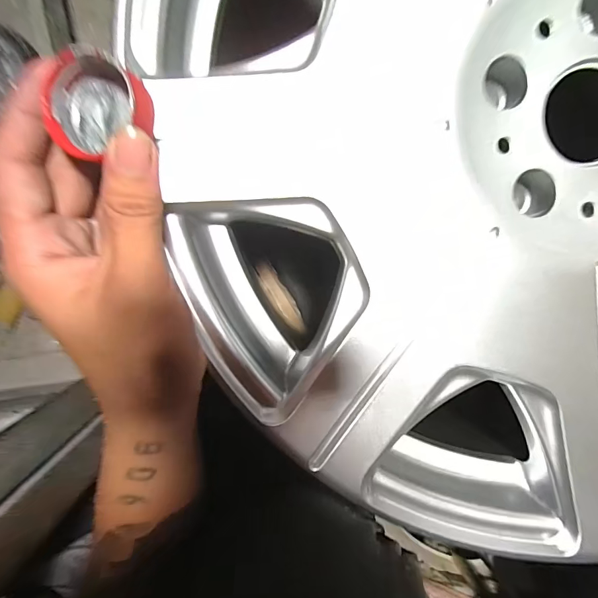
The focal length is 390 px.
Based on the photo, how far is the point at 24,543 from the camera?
28.4 centimetres

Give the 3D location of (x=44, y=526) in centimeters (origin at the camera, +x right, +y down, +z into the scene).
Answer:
(-20.0, 17.9, 30.7)

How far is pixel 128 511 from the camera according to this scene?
198 mm

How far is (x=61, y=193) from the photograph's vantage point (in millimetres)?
176

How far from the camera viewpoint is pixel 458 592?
1.619 feet

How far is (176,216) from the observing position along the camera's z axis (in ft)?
0.717

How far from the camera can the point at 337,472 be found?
23.0cm

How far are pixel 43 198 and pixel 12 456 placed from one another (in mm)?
221

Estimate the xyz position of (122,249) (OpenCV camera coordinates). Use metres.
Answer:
(-0.071, -0.020, 0.157)

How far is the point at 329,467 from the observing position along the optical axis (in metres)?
0.229

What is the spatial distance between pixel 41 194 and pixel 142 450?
0.402 feet

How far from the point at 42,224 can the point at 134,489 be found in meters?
0.130

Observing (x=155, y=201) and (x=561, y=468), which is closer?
(x=155, y=201)

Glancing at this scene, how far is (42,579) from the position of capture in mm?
384

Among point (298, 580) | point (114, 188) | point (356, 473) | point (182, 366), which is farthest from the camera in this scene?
point (298, 580)

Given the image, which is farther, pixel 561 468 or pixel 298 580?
pixel 298 580

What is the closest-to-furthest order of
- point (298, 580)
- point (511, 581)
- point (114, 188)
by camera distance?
point (114, 188) < point (298, 580) < point (511, 581)

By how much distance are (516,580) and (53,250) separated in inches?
21.35

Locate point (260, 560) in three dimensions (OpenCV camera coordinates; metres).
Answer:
(-0.027, 0.185, 0.276)

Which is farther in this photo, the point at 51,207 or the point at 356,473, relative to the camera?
the point at 356,473

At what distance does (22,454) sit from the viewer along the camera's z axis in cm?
29.7

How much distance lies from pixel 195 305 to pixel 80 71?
0.394 feet

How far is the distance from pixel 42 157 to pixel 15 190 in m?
0.021
